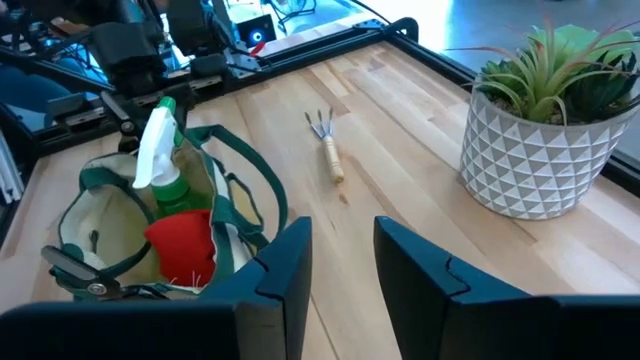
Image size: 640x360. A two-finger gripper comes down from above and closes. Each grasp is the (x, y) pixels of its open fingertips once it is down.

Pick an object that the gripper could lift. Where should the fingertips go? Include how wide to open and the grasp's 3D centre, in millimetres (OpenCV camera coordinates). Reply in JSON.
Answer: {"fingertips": [[320, 163], [345, 157]], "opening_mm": 35, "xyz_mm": [20, -22, 453]}

